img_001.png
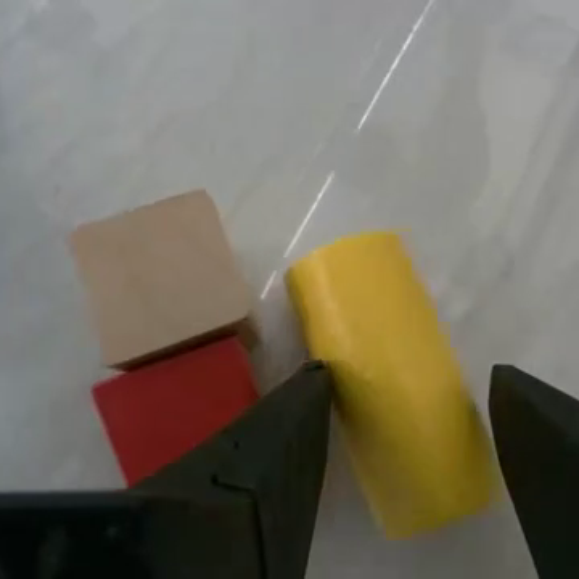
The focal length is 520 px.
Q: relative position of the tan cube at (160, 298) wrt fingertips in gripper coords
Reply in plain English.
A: Move 4.9 cm left, 2.1 cm up and 0.4 cm back.
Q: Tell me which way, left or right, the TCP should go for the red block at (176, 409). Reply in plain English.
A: My answer: left.
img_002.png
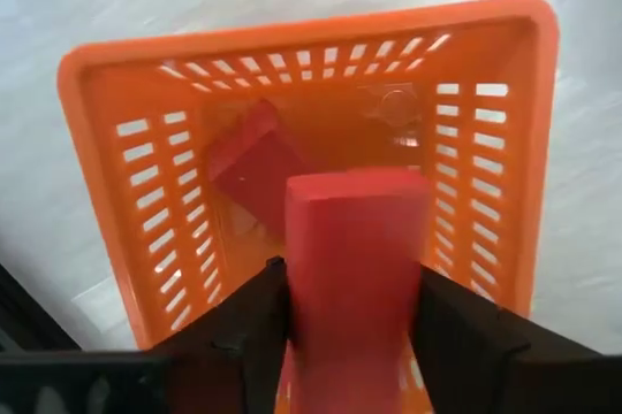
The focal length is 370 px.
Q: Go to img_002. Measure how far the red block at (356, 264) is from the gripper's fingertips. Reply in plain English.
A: I estimate 3.2 cm.
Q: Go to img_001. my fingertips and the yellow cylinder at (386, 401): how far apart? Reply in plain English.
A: 0.9 cm, roughly.
